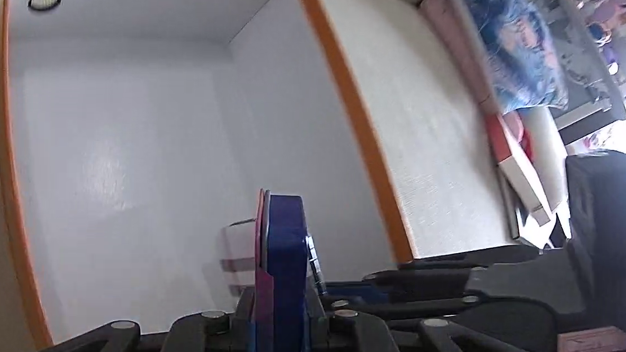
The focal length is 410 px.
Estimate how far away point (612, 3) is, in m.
1.54
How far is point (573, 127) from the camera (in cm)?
207.5
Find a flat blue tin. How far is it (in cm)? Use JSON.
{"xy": [281, 249], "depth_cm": 10.2}
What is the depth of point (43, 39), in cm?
23.5
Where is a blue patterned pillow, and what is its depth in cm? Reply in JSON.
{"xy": [515, 49], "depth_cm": 69.1}
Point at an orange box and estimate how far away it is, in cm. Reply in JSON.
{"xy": [336, 60], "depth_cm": 26.7}
